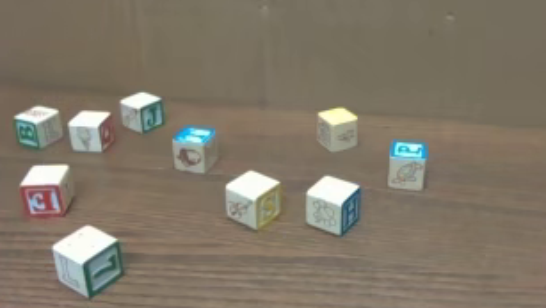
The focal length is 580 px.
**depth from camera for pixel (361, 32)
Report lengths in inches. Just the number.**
23.4

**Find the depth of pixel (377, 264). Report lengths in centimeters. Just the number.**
40.2

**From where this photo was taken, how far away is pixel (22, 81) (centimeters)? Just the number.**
73.5

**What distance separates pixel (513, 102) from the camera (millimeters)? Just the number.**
587

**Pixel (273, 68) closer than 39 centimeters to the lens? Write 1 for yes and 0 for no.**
0

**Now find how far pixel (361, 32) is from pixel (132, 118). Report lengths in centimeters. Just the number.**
25.1

